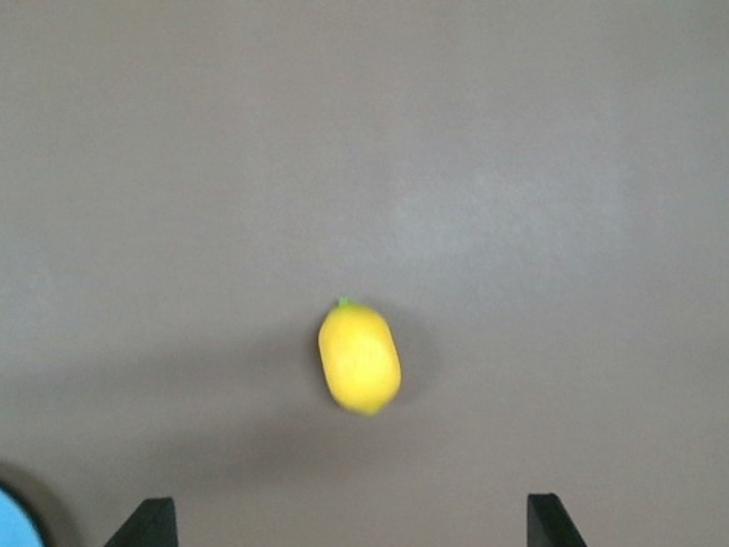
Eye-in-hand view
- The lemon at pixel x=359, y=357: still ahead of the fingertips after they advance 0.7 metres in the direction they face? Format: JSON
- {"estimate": false}
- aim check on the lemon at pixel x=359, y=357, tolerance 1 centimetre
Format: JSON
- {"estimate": false}
